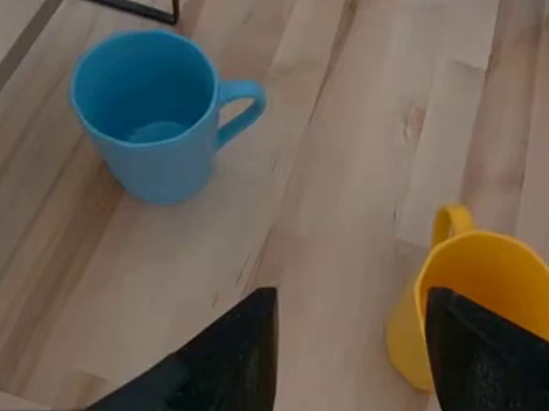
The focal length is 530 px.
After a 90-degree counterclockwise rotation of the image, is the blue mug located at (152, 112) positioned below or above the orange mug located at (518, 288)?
below
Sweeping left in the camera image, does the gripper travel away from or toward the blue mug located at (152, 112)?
toward
